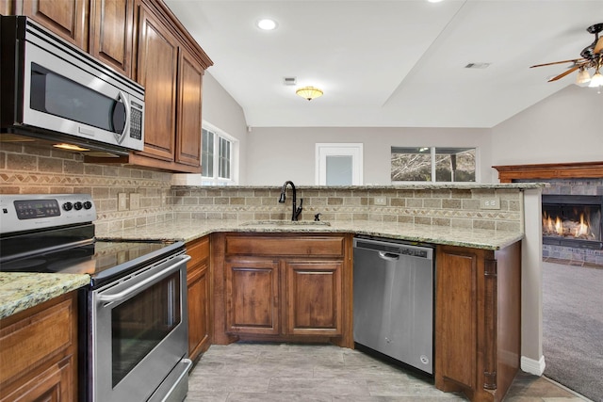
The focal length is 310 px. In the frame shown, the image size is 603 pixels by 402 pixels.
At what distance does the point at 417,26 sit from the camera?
278cm

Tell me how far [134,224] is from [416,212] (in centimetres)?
209

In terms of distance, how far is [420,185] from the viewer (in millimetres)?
2346

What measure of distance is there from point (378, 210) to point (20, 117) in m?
2.29

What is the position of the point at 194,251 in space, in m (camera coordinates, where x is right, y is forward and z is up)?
(-0.66, 1.89, -0.31)

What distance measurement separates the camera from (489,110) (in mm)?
5621

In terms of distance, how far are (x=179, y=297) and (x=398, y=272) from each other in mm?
1250

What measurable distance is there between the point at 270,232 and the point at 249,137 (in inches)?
165

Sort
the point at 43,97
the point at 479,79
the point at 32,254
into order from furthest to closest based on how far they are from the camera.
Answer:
1. the point at 479,79
2. the point at 32,254
3. the point at 43,97

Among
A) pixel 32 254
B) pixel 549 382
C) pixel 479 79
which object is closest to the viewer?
pixel 32 254

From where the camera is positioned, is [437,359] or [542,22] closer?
[437,359]

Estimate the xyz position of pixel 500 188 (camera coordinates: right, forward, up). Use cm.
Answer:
(129, 198, 8)

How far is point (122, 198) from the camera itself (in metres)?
1.98

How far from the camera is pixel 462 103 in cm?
546

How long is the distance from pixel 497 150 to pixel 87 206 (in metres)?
6.67

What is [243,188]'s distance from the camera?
8.78ft

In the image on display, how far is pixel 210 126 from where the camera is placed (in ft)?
13.1

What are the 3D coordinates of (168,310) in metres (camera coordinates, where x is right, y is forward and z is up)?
(-0.65, 1.49, -0.53)

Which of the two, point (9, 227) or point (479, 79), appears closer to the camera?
point (9, 227)

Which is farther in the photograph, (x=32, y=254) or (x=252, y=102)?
(x=252, y=102)

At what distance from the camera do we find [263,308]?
2162 mm

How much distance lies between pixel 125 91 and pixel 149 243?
75 centimetres

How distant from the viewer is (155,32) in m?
1.79
